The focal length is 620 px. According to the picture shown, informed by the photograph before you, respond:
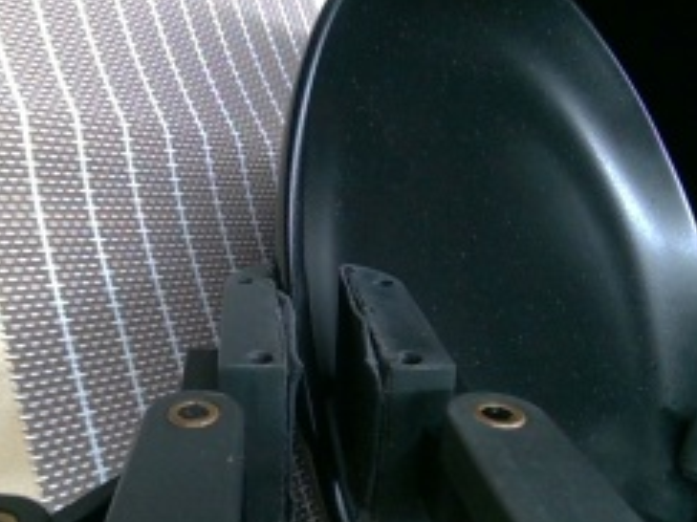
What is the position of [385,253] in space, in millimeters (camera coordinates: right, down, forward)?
(9, -2, 167)

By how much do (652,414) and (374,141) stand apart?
138 millimetres

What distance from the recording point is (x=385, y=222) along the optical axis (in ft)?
0.56

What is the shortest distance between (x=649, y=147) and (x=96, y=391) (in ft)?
0.69

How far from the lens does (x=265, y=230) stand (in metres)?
0.18

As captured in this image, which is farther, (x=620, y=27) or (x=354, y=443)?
(x=620, y=27)

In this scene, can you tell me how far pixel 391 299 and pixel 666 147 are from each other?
0.619 feet

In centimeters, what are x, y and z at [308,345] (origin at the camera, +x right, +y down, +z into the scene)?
(-0.7, 1.4, 9.9)

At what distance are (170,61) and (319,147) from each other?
5.9cm

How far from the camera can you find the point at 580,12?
0.23 metres

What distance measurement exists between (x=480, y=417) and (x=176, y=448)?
0.03m

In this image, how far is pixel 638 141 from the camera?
241 millimetres

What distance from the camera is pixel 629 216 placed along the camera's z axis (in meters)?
0.24

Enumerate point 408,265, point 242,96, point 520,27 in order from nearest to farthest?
point 408,265
point 242,96
point 520,27

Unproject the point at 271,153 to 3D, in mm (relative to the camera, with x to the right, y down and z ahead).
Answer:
(-25, -33, 195)

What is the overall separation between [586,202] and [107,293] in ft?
0.56

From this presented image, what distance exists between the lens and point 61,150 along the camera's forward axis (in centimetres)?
13.5

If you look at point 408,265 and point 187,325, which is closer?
point 187,325

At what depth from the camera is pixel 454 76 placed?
0.20 m

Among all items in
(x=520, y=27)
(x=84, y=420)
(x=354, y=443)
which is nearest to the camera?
(x=354, y=443)

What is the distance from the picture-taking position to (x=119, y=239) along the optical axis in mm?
138

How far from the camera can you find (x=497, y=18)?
21.1 cm

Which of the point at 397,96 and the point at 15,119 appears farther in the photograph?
the point at 397,96
